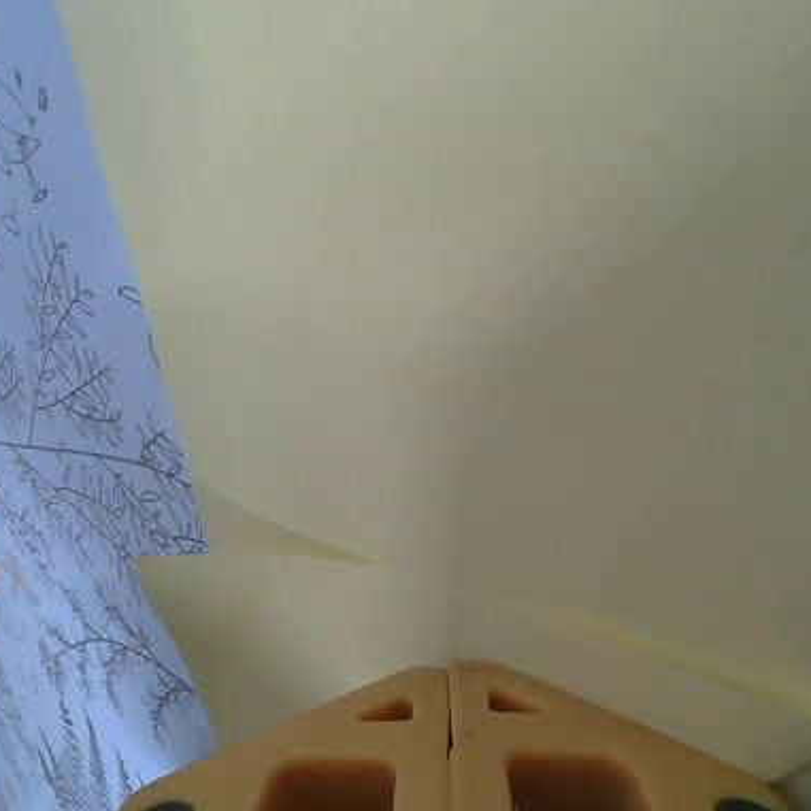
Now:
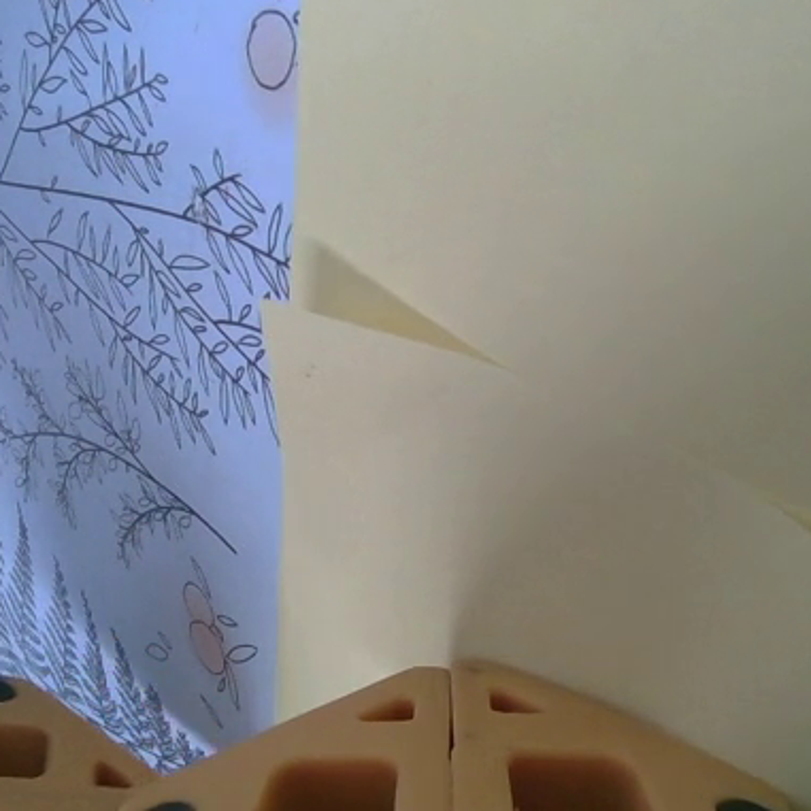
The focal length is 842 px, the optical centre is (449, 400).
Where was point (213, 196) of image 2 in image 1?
[153, 448]
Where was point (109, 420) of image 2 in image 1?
[127, 623]
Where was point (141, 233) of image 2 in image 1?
[118, 477]
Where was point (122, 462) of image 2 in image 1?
[142, 657]
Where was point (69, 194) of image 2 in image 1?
[71, 453]
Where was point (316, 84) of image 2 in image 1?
[190, 367]
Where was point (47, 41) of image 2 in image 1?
[40, 346]
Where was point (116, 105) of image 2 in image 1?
[87, 387]
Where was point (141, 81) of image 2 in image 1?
[98, 370]
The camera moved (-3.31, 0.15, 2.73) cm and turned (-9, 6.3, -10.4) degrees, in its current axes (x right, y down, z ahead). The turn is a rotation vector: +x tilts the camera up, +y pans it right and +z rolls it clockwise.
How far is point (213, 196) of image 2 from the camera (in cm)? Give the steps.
Match in image 1: (153, 448)
Lens distortion: small
With the camera's turn undone = (153, 448) rotated by (9, -6.3, 10.4) degrees = (50, 249)
Parallax in x = 50 - 213 = -163 px
Pixels from centre = 50 - 449 = -399 px
Depth = (focal length * move right - pixels from centre * move ahead) / parallax = (842 * (-3.31) - (-399) * 2.73) / (-163) = (-2787.02 - (-1089.27)) / (-163) = -1697.75 / (-163) = 10.4 cm
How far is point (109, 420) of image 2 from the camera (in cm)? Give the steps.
Match in image 1: (127, 623)
Lens distortion: small
With the camera's turn undone = (127, 623) rotated by (9, -6.3, 10.4) degrees = (1, 423)
Parallax in x = 1 - 109 = -108 px
Pixels from centre = 1 - 449 = -448 px
Depth = (focal length * move right - pixels from centre * move ahead) / parallax = (842 * (-3.31) - (-448) * 2.73) / (-108) = (-2787.02 - (-1223.04)) / (-108) = -1563.98 / (-108) = 14.5 cm
